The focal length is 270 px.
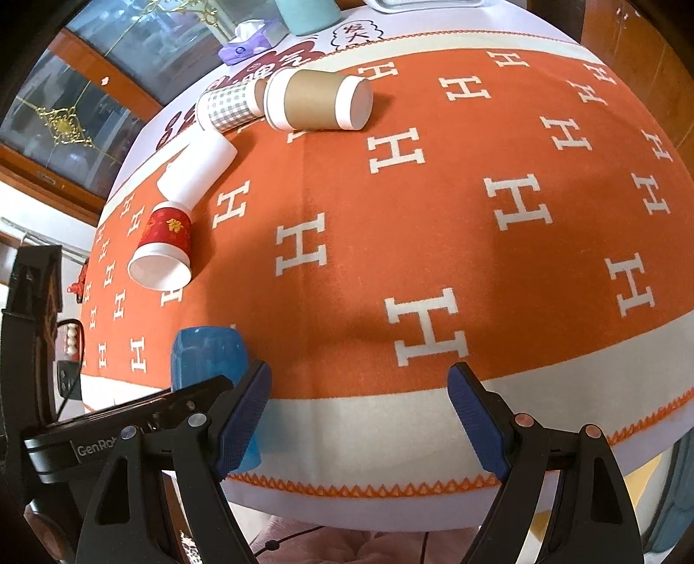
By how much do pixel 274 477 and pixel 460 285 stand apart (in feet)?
0.695

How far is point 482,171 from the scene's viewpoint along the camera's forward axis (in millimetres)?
182

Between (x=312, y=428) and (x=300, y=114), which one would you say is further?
(x=300, y=114)

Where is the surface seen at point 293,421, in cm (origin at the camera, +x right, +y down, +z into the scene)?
(-4.9, 9.4, 18.5)

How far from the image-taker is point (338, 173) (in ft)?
0.723

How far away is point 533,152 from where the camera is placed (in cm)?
17.1

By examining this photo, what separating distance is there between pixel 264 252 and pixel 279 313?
60 mm

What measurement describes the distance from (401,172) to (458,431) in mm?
201

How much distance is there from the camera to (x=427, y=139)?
0.203 m

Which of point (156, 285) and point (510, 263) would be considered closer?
point (510, 263)

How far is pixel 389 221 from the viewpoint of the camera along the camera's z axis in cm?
19.6

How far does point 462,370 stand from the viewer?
0.102 metres

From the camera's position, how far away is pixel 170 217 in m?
0.222

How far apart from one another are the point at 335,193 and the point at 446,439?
0.209m

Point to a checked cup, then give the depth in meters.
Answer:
[230,106], 0.243 meters

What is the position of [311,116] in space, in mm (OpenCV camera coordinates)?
(-42, -169, 202)

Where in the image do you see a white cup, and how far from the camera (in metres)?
[200,169], 0.236 metres

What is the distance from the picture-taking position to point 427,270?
181 mm
